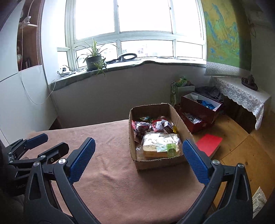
So how far is the wrappers at pixel (149, 126) from the bagged loaf at pixel (160, 145)? Report lengths in cm. Roughly is fine.

9

The spot at pixel (88, 136) closer than 70 cm to the lens? Return a boolean.

true

how far is the spot at pixel (164, 43) from the spot at pixel (106, 196) in real life
Report lengths in cm. Roughly is fine.

181

Depth of the spot at pixel (205, 109) from the viewer? Report lengths in cm. Roughly is fine.

61

Is the bagged loaf at pixel (160, 145) nearer than 10 cm to the camera or not? Return a boolean.

false

